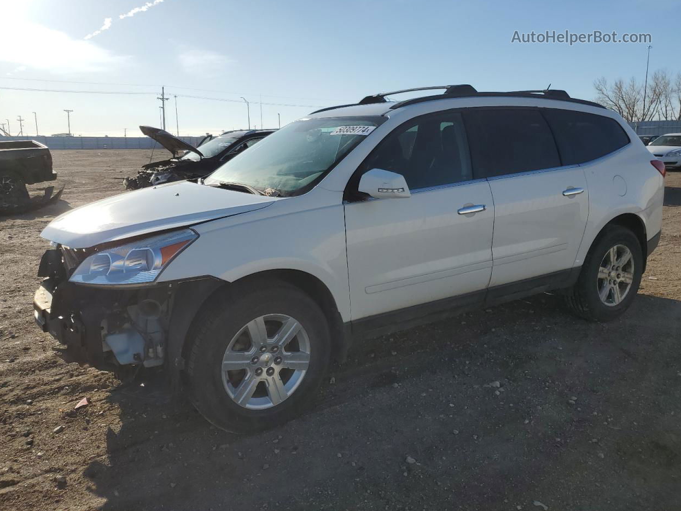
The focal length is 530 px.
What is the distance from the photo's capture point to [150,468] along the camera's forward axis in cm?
284

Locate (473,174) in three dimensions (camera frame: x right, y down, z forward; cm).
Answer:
(95, -58, 376)

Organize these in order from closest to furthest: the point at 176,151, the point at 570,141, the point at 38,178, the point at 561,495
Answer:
1. the point at 561,495
2. the point at 570,141
3. the point at 176,151
4. the point at 38,178

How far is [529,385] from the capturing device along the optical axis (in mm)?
3673

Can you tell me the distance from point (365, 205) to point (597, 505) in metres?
1.99

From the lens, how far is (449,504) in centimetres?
256

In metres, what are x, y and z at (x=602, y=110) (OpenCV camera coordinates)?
(2.34, -1.29, 4.72)

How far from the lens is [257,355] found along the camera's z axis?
298 centimetres

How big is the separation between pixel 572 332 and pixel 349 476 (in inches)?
107

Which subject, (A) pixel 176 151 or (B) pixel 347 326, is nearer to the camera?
(B) pixel 347 326

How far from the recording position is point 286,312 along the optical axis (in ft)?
9.85

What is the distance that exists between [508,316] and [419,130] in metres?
2.19

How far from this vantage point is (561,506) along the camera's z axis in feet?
8.32

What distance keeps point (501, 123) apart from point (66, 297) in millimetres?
3211

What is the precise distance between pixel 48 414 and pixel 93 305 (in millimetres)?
1072

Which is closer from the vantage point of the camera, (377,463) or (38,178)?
(377,463)

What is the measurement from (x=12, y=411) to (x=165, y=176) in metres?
7.92

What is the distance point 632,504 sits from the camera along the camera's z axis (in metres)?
2.55

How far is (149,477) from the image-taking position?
277 cm

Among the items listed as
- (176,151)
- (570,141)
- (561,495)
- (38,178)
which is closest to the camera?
(561,495)

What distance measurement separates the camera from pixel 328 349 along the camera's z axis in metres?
3.26

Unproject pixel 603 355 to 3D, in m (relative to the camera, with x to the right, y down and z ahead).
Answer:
(2.05, 0.78, 4.12)

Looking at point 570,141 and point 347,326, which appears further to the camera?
point 570,141
